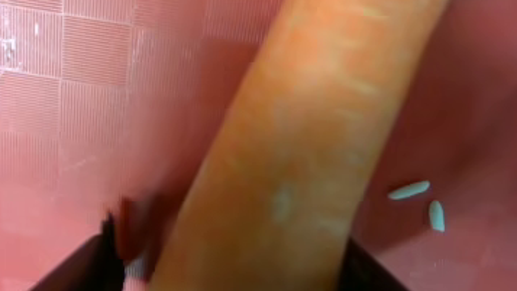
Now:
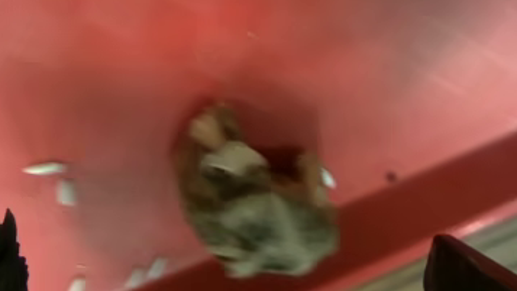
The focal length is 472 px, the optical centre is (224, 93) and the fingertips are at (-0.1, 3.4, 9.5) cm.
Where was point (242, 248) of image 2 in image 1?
out of view
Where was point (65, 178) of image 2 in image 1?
[437, 199]
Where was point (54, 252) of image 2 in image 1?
[429, 286]
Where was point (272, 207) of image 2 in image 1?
out of view
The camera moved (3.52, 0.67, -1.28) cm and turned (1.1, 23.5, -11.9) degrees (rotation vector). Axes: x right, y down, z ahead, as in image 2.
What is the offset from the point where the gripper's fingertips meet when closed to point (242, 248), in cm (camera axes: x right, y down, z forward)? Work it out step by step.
Match in image 1: out of view, so can't triangulate
Depth by eye: about 10.4 cm
Right of the camera = (x - centre x) * depth / focal length = (242 - 224) * 10.4 / 472 = 0.4 cm
Down from the camera = (y - centre y) * depth / focal length = (248 - 93) * 10.4 / 472 = 3.4 cm
Offset = (right, down, depth) - fingertips = (0.4, 3.4, 10.4) - (-0.1, 3.4, 9.5) = (0.5, 0.0, 0.9) cm
Between the fingers? maybe
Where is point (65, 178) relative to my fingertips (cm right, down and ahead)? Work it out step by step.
Match in image 1: (437, 199)
Lens distortion: small
Without the rotation = (437, 199) rotated by (-1.1, -23.5, 11.9) degrees = (208, 219)
Shift in x = 208 - 65 = 143 px
Pixels from centre = 208 - 224 = -16 px
Depth = (focal length * move right - pixels from centre * move ahead) / shift = (472 * 3.52 - (-16) * (-1.28)) / 143 = (1661.44 - 20.48) / 143 = 1640.96 / 143 = 11.5 cm
Right of the camera = (x - centre x) * depth / focal length = (65 - 224) * 11.5 / 472 = -3.9 cm
Down from the camera = (y - centre y) * depth / focal length = (178 - 93) * 11.5 / 472 = 2.1 cm
Offset = (right, down, depth) - fingertips = (-3.9, 2.1, 11.5) - (-0.1, 3.4, 9.5) = (-3.8, -1.3, 2.0) cm
Between the fingers? no
